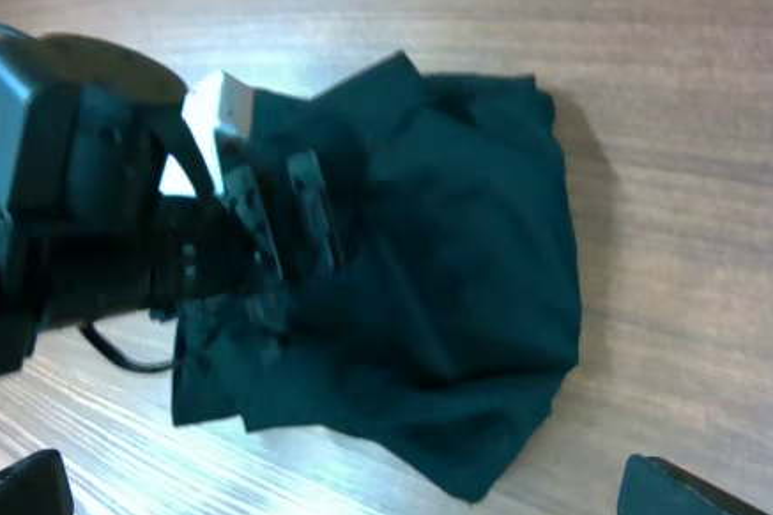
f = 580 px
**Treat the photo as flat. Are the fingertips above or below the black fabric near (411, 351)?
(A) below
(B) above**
(A)

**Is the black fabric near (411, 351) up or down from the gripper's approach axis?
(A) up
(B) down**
(B)

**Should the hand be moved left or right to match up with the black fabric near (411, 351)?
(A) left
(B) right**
(B)

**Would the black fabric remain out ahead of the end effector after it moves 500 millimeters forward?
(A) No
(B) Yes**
(A)

